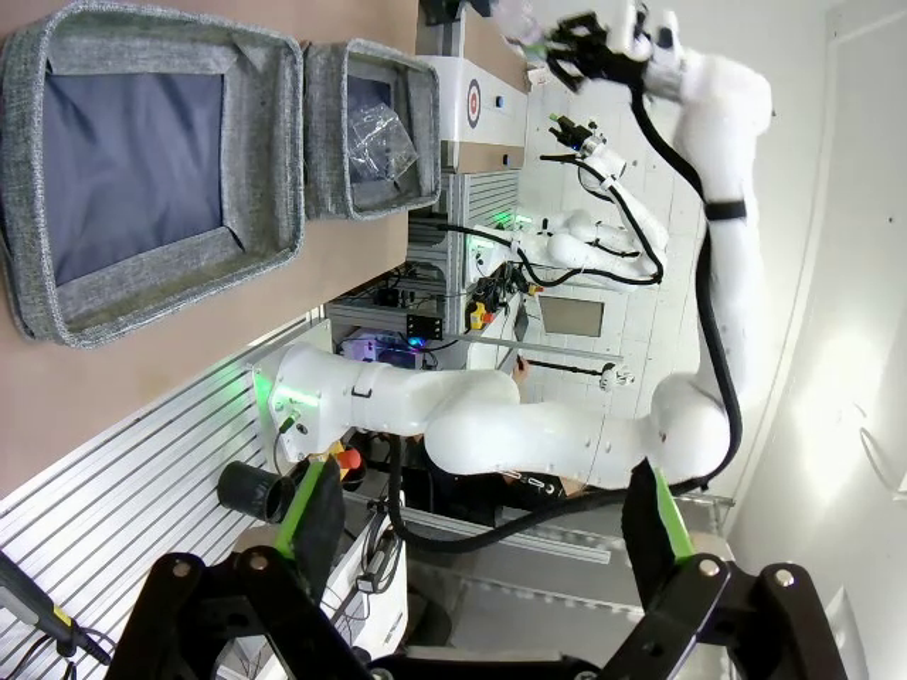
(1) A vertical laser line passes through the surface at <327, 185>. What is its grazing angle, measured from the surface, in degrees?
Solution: 0
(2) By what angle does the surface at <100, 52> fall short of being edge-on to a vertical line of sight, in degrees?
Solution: 82
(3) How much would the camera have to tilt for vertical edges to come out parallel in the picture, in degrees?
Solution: 15
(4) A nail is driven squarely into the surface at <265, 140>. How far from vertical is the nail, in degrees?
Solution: 80
